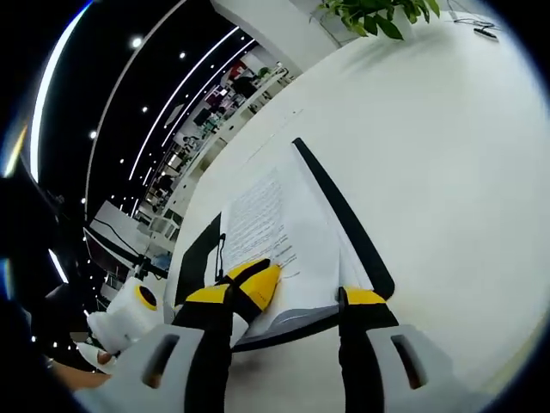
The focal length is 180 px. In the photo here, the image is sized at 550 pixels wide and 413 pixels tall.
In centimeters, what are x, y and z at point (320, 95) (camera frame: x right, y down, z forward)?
(10.3, -30.5, 40.4)

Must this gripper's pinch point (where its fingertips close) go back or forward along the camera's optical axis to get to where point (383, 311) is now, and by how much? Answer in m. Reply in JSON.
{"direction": "back", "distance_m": 0.054}

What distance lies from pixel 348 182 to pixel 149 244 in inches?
176.25

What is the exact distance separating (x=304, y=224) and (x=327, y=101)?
31.8 cm

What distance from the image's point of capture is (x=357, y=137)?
21.7 centimetres

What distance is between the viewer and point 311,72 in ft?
2.255

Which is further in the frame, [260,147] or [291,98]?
[291,98]

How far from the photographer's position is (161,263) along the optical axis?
3.163 m

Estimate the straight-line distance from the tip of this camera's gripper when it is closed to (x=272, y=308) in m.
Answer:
0.044

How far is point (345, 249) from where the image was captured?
0.142m

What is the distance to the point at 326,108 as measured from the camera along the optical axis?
33.5cm

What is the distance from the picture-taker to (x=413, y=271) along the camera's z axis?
0.099 metres

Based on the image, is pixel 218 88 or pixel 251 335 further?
pixel 218 88

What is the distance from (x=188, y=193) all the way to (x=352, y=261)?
9.147ft

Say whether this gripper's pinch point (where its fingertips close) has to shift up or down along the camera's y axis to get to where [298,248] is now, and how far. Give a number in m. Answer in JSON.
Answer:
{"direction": "up", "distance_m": 0.025}

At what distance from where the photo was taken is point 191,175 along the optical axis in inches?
97.14

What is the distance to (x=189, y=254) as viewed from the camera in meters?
0.472

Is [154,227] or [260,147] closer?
[260,147]

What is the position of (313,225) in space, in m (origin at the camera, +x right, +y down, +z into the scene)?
(0.032, 0.015, 0.182)

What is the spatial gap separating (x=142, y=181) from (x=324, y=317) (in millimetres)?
6592

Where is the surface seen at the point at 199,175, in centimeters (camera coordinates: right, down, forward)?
(-130.6, -55.8, 264.4)

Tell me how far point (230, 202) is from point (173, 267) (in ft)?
1.369

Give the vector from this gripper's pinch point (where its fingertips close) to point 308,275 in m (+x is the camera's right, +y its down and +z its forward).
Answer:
(0.019, -0.006, 0.025)

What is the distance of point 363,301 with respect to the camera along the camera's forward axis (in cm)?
8.3

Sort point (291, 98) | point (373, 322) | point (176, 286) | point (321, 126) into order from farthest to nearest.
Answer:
point (291, 98)
point (176, 286)
point (321, 126)
point (373, 322)

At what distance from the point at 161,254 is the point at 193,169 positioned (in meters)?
2.276

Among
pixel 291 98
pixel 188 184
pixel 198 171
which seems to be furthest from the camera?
pixel 198 171
